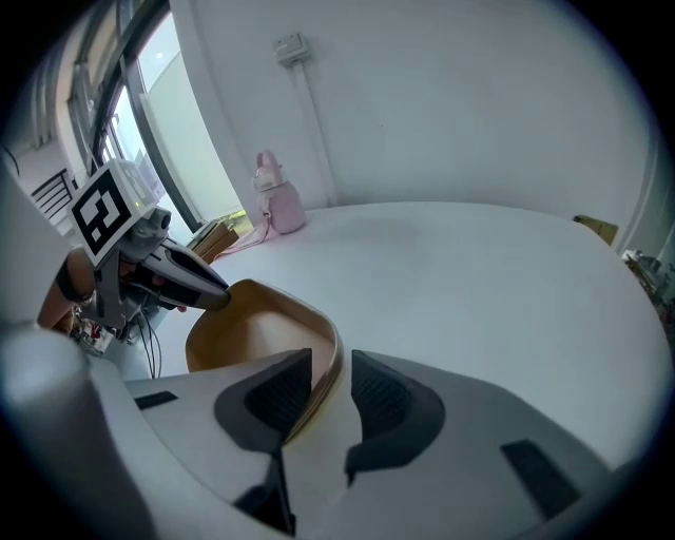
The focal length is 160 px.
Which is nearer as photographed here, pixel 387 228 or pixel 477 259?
pixel 477 259

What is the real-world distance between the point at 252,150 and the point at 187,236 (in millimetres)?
1333

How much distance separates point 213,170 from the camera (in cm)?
78.4

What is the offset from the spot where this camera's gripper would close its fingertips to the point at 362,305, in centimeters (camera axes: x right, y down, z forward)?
(4.3, -1.2, 8.7)

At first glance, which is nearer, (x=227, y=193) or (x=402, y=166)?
(x=402, y=166)

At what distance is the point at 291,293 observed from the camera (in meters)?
0.241

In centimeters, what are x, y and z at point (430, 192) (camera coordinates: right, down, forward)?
(30.5, -24.9, 42.2)

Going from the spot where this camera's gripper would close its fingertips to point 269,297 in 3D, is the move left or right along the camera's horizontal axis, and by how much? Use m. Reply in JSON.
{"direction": "left", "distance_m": 0.064}

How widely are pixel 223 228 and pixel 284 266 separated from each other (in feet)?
1.525

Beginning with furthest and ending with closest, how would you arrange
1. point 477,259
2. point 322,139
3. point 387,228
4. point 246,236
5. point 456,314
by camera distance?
point 246,236, point 322,139, point 387,228, point 477,259, point 456,314

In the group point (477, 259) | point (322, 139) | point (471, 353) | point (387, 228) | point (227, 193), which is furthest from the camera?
point (227, 193)

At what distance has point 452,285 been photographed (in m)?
0.176

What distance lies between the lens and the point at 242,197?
53.6cm

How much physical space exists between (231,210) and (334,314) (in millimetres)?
1206

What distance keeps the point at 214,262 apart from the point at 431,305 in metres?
0.545

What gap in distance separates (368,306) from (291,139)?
1.709 ft

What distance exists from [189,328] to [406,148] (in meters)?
0.675

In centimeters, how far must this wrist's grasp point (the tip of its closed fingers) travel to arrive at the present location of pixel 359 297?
10.7

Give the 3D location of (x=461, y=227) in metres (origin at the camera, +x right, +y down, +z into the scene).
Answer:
(0.252, -0.088, 0.258)

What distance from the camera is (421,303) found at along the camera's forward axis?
0.172 meters

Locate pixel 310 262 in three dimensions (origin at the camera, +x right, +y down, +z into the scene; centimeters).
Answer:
(-4.1, -1.9, 29.0)

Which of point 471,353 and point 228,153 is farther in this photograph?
point 228,153

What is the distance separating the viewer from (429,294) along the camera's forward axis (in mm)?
177

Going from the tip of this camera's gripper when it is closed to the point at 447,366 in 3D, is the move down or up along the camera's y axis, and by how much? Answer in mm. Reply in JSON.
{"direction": "down", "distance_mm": 34}

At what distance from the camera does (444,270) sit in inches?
7.72

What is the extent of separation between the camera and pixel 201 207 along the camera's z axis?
1.018 meters

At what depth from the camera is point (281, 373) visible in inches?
2.89
